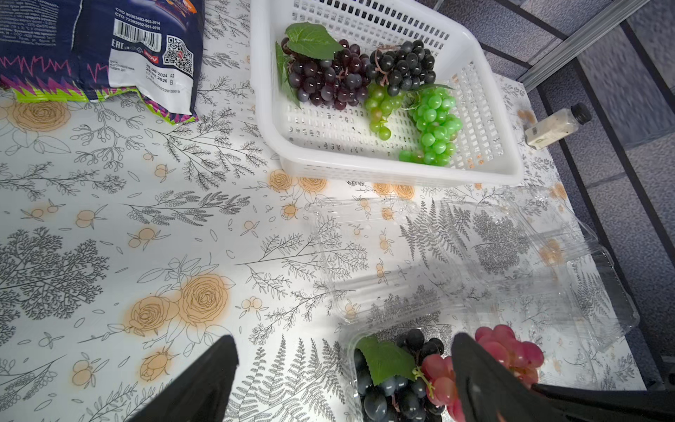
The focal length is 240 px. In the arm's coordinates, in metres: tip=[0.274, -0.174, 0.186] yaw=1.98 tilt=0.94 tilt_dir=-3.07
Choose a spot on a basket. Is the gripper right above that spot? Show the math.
Basket: pixel (324, 142)
Spot straight below the gripper: (272, 327)
Error right in the image ≈ 0.046 m
Error up in the image ≈ 0.218 m
Image right, in the arm's axes = (cos(yaw), sin(yaw)) = (cos(1.98), sin(1.98)) = (-0.398, 0.917)
Image up, in the arm's axes = (-sin(yaw), cos(yaw)) = (-0.917, -0.398)
Move = error right × image right + error up × image up = 0.046 × (-0.398, 0.917) + 0.218 × (-0.917, -0.398) = (-0.218, -0.045) m
Target = tip + move = (0.274, -0.174) + (-0.218, -0.045) = (0.056, -0.219) m
Length of the move = √((-0.218)² + (-0.045)²) = 0.223 m
Lined up (within 0.02 m)? 0.223 ≥ 0.02, so no
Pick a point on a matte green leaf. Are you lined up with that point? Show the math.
Matte green leaf: pixel (282, 59)
Spot straight below the gripper: (272, 327)
Error right in the image ≈ -0.026 m, after correcting for the viewing angle (in raw pixels, the point is right of the landing spot)
Error up in the image ≈ 0.291 m
Image right, in the arm's axes = (cos(yaw), sin(yaw)) = (cos(1.98), sin(1.98)) = (-0.398, 0.917)
Image up, in the arm's axes = (-sin(yaw), cos(yaw)) = (-0.917, -0.398)
Move = error right × image right + error up × image up = -0.026 × (-0.398, 0.917) + 0.291 × (-0.917, -0.398) = (-0.256, -0.140) m
Target = tip + move = (0.274, -0.174) + (-0.256, -0.140) = (0.018, -0.314) m
Length of the move = √((-0.256)² + (-0.140)²) = 0.292 m
Lined up (within 0.02 m)? 0.292 ≥ 0.02, so no
